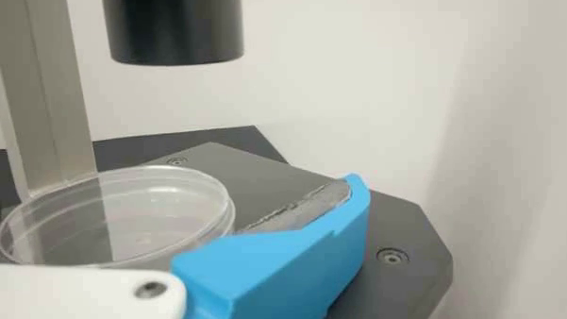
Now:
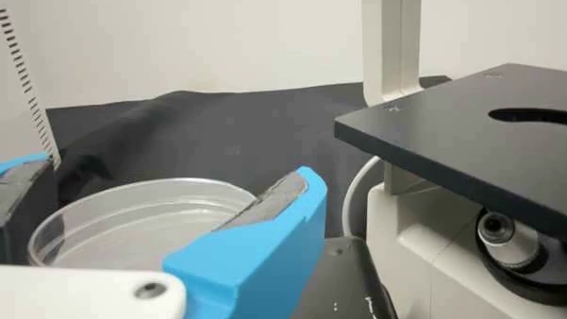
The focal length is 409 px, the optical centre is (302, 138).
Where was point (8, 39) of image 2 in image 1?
out of view
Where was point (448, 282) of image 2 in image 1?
out of view
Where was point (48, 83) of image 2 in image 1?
out of view
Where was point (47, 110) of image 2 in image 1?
out of view
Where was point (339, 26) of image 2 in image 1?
hidden
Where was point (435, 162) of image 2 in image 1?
out of view
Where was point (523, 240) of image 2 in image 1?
out of view
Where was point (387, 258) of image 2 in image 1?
out of view
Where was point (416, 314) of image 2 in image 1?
out of view
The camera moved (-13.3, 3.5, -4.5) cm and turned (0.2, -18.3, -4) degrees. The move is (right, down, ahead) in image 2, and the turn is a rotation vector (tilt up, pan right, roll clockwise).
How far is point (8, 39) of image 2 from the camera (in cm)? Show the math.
In image 1: out of view, so can't triangulate
Estimated depth ≈ 48.4 cm
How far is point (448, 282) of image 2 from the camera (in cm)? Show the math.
In image 1: out of view, so can't triangulate
Estimated depth ≈ 24.7 cm
